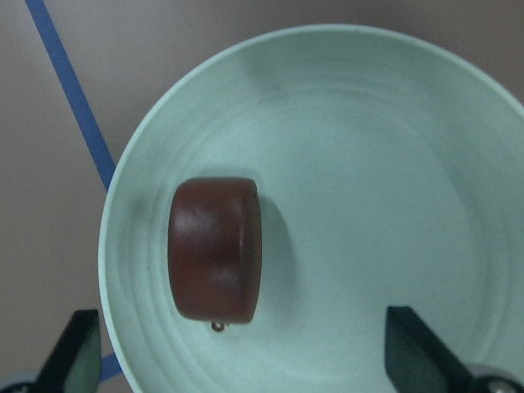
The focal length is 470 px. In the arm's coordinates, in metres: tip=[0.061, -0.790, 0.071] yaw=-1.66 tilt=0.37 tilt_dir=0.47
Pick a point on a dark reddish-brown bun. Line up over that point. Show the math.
Dark reddish-brown bun: pixel (215, 249)
Spot straight below the gripper: (249, 308)
Offset right in the image ≈ -0.011 m
Offset up in the image ≈ 0.023 m
Image right, in the arm's axes = (cos(yaw), sin(yaw)) = (cos(-1.66), sin(-1.66)) = (-0.089, -0.996)
Image up, in the arm's axes = (-sin(yaw), cos(yaw)) = (0.996, -0.089)
Move = offset right × image right + offset up × image up = -0.011 × (-0.089, -0.996) + 0.023 × (0.996, -0.089) = (0.024, 0.009) m
New position = tip + move = (0.061, -0.790) + (0.024, 0.009) = (0.085, -0.781) m
Distance to move = √(0.024² + 0.009²) = 0.026 m
Lined up before the move (within 0.02 m)? 0.026 ≥ 0.02, so no
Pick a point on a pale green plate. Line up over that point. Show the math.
Pale green plate: pixel (362, 169)
Spot straight below the gripper: (249, 308)
Offset right in the image ≈ 0.052 m
Offset up in the image ≈ 0.059 m
Image right, in the arm's axes = (cos(yaw), sin(yaw)) = (cos(-1.66), sin(-1.66)) = (-0.089, -0.996)
Image up, in the arm's axes = (-sin(yaw), cos(yaw)) = (0.996, -0.089)
Move = offset right × image right + offset up × image up = 0.052 × (-0.089, -0.996) + 0.059 × (0.996, -0.089) = (0.054, -0.057) m
New position = tip + move = (0.061, -0.790) + (0.054, -0.057) = (0.115, -0.847) m
Distance to move = √(0.054² + (-0.057)²) = 0.079 m
Lined up before the move (within 0.02 m)? 0.079 ≥ 0.02, so no
